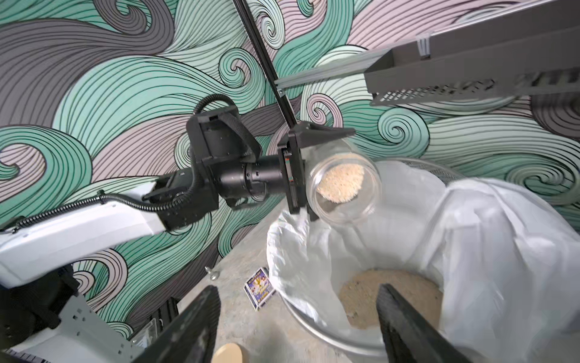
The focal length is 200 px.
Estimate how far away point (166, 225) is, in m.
0.246
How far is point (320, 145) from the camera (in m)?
0.254
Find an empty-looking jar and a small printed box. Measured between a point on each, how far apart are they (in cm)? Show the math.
Empty-looking jar: at (333, 154), depth ≈ 22.7 cm
Small printed box: at (258, 289), depth ≈ 58.0 cm
Offset in the image plane ≈ 35.0 cm
Depth offset = 58.0 − 22.7 = 35.3 cm
Total distance = √(offset in the image plane² + depth offset²) = √(35.0² + 35.3²) = 49.7 cm
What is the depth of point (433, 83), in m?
0.300
